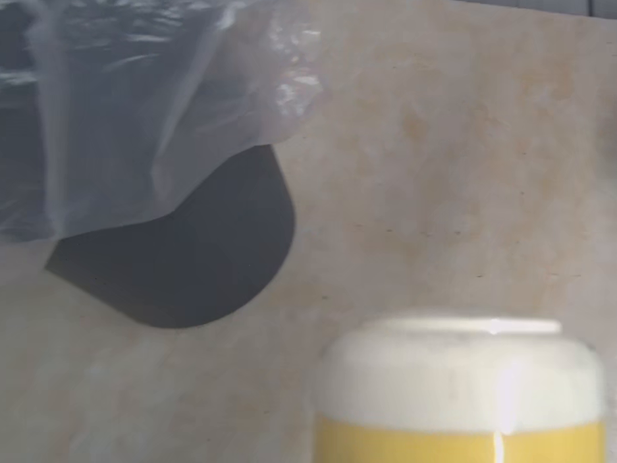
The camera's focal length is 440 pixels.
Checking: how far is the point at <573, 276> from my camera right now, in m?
0.376

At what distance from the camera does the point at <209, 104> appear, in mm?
256

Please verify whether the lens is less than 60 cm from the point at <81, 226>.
yes

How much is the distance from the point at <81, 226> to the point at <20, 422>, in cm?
26.6

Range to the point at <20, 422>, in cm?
44.8

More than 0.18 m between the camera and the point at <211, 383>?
yes

